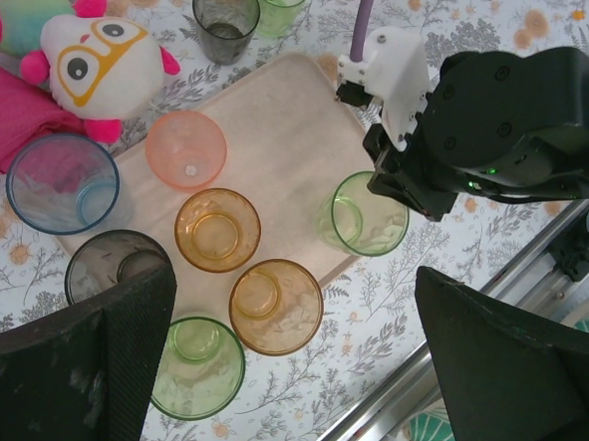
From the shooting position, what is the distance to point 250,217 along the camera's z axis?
1.339 feet

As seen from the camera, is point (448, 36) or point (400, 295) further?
point (448, 36)

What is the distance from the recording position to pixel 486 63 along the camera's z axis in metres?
0.19

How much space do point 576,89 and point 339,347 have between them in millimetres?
399

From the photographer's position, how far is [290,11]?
17.84 inches

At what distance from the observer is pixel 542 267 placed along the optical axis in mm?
574

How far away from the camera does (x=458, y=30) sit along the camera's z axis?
58.5cm

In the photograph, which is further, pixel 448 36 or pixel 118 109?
pixel 448 36

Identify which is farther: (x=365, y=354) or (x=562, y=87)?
(x=365, y=354)

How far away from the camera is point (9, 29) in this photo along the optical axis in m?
0.39

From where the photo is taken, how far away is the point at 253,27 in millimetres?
429

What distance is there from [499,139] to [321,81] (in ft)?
1.24

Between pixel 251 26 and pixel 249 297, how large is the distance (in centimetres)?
31.8

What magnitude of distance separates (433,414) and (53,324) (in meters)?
0.42

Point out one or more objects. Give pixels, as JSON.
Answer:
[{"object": "amber glass", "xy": [217, 229]}, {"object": "pale green glass", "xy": [196, 367]}, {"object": "smoky glass", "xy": [115, 268]}, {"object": "blue glass", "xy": [63, 183]}, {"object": "peach glass", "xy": [184, 148]}]

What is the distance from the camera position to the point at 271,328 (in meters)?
0.42

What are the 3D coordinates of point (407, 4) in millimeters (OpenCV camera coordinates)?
(164, -315, 569)

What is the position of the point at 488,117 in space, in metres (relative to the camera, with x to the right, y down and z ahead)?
(0.091, -0.048, 0.184)
